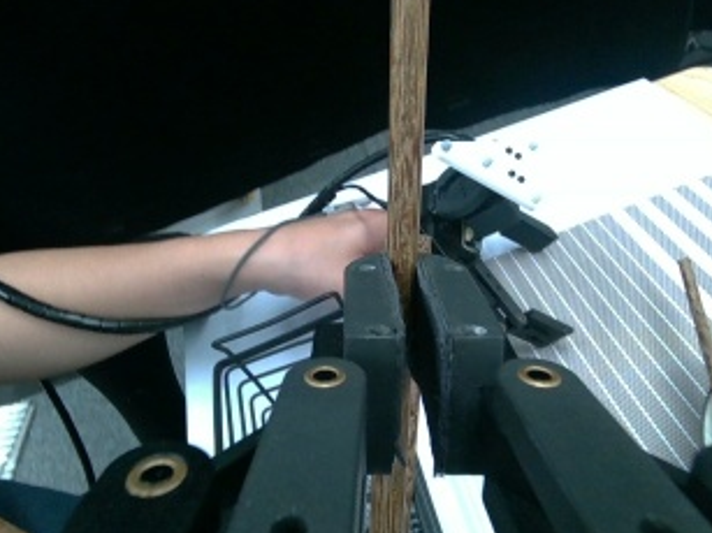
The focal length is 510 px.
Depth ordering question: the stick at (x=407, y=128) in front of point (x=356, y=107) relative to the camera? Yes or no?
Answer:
yes
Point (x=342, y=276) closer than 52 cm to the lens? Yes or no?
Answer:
yes
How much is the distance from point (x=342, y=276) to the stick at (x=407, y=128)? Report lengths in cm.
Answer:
It comes to 25.7 cm.
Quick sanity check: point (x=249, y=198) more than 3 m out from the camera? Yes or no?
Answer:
no
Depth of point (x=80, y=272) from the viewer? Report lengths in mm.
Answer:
Its depth is about 346 mm.
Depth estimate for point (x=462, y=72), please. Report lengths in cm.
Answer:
Somewhere near 121.8 cm.
